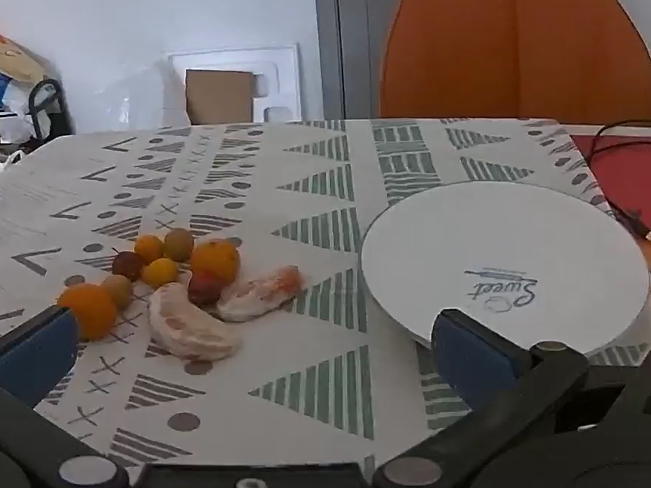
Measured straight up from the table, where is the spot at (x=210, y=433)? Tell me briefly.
Its height is 0.0 cm.
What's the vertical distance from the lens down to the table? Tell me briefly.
The camera is at 28.0 cm.
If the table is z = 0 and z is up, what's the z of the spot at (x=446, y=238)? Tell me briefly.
It's 1.6 cm up.
